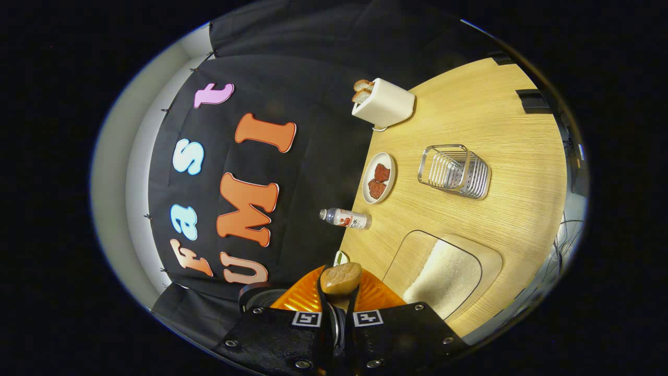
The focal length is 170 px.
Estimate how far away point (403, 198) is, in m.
0.49
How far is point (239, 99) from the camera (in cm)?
64.7
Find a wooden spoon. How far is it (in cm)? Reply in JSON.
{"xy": [342, 277], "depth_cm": 9.0}
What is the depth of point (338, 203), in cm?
86.3
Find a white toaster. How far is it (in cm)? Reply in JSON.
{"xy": [383, 102], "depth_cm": 42.7}
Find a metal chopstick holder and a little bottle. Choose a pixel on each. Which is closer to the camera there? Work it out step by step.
Metal chopstick holder: pixel (453, 172), depth ≈ 30.0 cm
Little bottle: pixel (347, 218), depth ≈ 58.2 cm
Comparison: 30.0 < 58.2
Closer to the camera: metal chopstick holder
